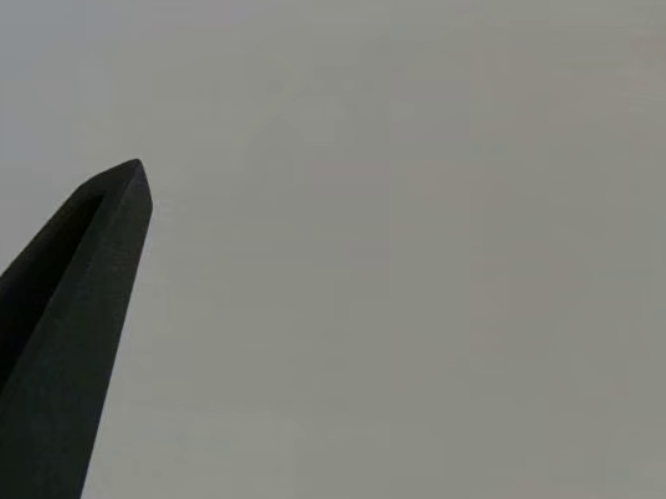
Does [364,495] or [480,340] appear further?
[480,340]

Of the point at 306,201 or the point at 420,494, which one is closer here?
the point at 420,494

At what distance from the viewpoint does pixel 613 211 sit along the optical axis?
25.7 centimetres

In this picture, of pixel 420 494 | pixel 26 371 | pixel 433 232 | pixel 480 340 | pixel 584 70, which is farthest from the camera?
pixel 584 70

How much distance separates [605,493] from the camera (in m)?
0.195

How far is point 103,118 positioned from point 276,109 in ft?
0.213

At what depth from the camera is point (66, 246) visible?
0.335 ft

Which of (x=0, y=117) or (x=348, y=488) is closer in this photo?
(x=348, y=488)

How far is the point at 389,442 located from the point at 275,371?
0.127 ft

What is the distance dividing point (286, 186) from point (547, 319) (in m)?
0.100

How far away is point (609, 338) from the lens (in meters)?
0.225

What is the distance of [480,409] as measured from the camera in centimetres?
21.4

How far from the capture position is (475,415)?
0.213 meters

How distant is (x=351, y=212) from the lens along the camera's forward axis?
0.872 feet

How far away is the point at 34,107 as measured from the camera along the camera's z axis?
31.5 cm

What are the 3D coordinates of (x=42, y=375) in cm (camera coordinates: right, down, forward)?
(-2.9, 1.3, 8.4)

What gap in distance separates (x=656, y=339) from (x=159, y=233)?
0.517 feet

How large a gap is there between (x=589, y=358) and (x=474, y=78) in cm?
13.2

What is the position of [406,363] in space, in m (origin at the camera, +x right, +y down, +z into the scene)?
(0.021, 0.032, 0.225)

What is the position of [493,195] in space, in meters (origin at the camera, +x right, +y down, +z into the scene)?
(0.054, -0.018, 0.266)

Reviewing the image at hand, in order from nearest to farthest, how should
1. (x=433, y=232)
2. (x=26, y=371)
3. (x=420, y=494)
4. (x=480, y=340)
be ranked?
(x=26, y=371) < (x=420, y=494) < (x=480, y=340) < (x=433, y=232)

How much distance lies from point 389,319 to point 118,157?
0.399 ft

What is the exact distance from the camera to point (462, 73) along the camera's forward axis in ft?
1.020
